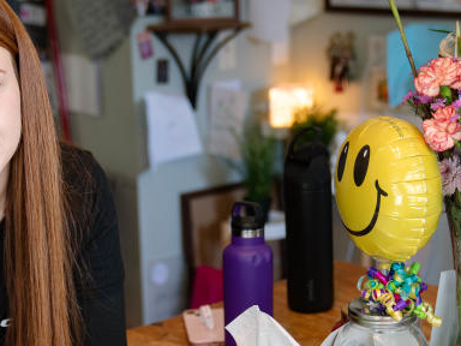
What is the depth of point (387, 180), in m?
1.181
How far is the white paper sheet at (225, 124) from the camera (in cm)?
352.5
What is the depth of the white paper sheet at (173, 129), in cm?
339.3
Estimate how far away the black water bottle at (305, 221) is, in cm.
167.7
